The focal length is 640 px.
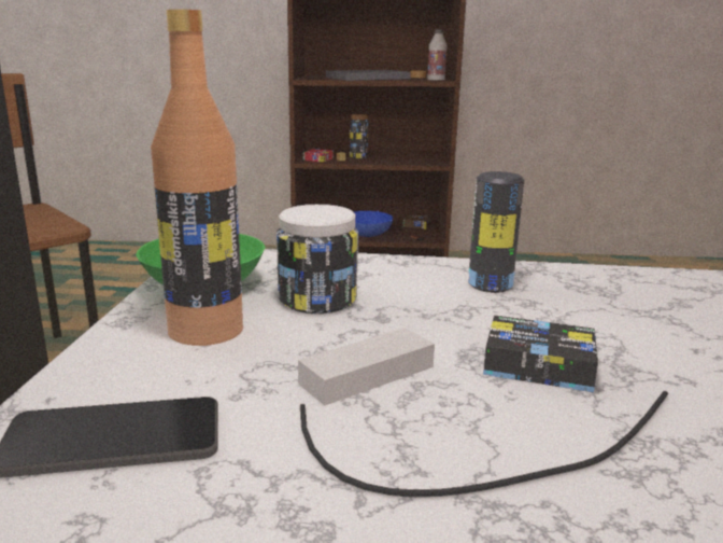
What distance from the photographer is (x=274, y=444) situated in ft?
1.523

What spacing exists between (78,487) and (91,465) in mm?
18

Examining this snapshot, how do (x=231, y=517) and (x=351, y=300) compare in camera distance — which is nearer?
(x=231, y=517)

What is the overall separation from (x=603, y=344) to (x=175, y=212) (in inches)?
16.73

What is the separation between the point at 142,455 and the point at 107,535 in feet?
0.224

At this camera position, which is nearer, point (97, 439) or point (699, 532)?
point (699, 532)

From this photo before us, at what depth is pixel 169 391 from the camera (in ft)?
1.735

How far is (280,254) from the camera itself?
0.681 meters

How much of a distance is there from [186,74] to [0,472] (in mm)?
342

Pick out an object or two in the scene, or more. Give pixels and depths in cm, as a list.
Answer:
- phone [107, 436]: 45.2 cm
- block [365, 365]: 53.1 cm
- box [541, 352]: 54.9 cm
- can [495, 231]: 72.7 cm

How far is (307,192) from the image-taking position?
8.158 feet

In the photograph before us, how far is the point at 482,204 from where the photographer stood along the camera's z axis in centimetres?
72.6

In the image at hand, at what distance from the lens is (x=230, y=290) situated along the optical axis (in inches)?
23.94

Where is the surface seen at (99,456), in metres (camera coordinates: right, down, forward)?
(-0.180, 0.127, 0.431)

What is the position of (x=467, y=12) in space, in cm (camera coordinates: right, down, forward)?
(44.7, -109.5, 273.2)

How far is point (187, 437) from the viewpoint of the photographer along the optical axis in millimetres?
454

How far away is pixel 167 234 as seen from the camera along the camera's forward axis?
57.8 centimetres

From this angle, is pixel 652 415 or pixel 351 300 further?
pixel 351 300
